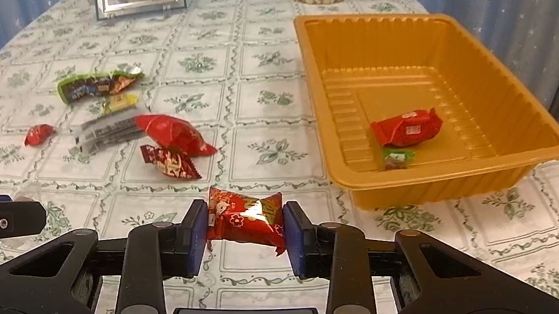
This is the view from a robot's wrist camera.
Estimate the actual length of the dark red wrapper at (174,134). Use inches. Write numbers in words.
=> Three inches
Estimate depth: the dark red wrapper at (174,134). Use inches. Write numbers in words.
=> Twelve inches
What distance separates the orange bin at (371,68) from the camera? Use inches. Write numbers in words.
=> Seventeen inches
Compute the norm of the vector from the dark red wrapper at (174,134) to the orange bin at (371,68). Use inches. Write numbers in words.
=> Ten inches
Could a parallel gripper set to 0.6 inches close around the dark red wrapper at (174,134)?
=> Nope
